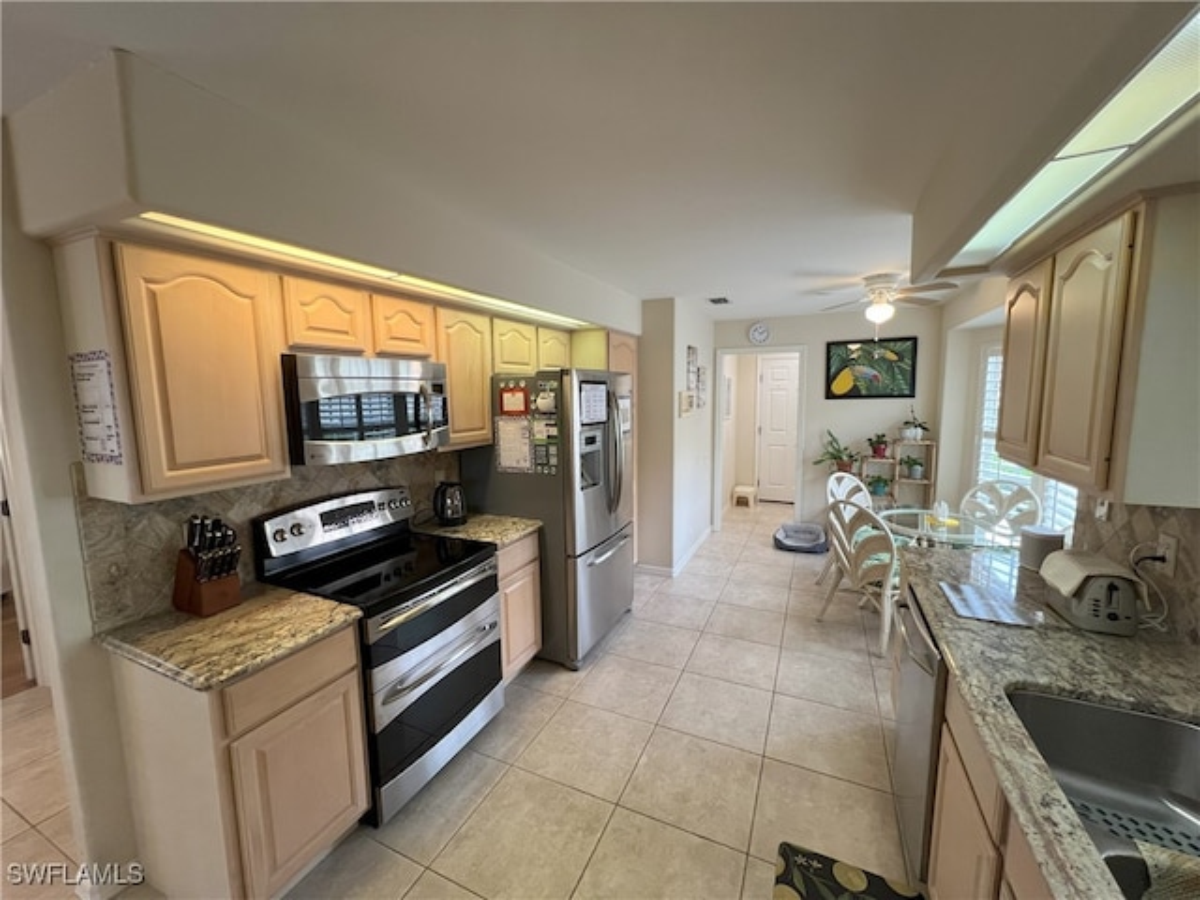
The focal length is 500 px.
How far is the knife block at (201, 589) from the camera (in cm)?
170.2
